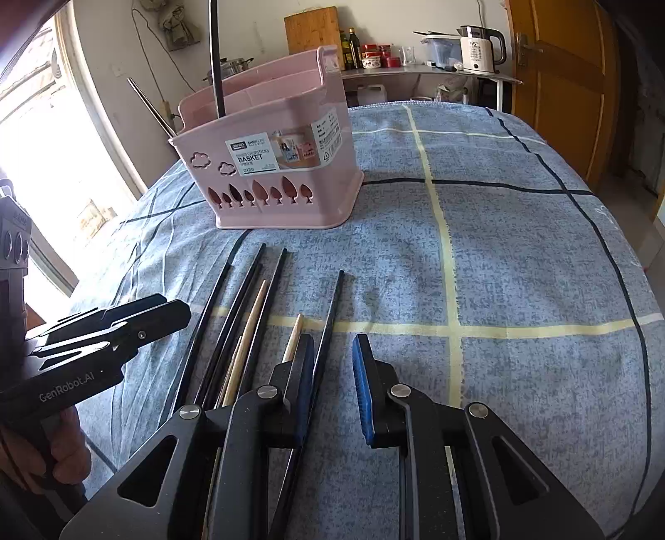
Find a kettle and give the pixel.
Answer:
(482, 43)

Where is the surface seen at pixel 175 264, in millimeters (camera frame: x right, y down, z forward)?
(-156, -15, 223)

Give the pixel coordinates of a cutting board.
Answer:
(312, 37)

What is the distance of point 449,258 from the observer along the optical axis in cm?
15.7

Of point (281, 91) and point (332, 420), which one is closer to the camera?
point (332, 420)

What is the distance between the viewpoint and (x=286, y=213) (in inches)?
8.46

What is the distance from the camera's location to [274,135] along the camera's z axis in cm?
15.3

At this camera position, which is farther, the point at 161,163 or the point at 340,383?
the point at 161,163

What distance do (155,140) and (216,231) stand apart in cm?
138.0

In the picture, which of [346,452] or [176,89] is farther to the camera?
[176,89]

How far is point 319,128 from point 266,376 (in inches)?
6.28

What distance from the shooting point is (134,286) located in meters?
0.221

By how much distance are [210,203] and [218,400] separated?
18.9 cm

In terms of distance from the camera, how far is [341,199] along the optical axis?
20.4 centimetres

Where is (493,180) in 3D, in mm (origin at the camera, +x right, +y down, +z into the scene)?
(163, -98, 204)

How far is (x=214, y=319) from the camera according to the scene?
0.170 meters

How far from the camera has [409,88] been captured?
1125 mm

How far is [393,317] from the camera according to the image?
0.465 feet

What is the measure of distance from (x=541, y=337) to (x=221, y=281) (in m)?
0.228
